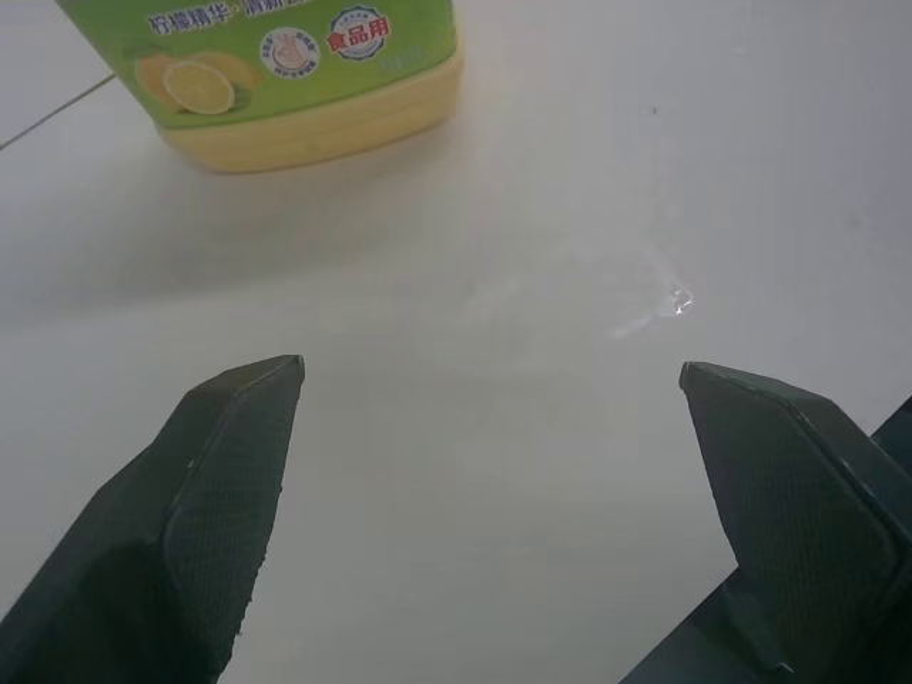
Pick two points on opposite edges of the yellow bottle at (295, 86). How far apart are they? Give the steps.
True size ≈ 13.9 cm
Edge pixels: (126, 86), (458, 86)
Apparent size = 458 − 126 = 332 px
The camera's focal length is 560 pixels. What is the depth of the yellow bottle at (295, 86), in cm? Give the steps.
Depth = focal length × true size / apparent size = 560 × 13.9 / 332 = 23.4 cm
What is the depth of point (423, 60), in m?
0.229
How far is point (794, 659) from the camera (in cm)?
6.7
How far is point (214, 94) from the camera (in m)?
0.227
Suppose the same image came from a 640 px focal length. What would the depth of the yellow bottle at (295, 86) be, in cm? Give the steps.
Depth = focal length × true size / apparent size = 640 × 13.9 / 332 = 26.8 cm
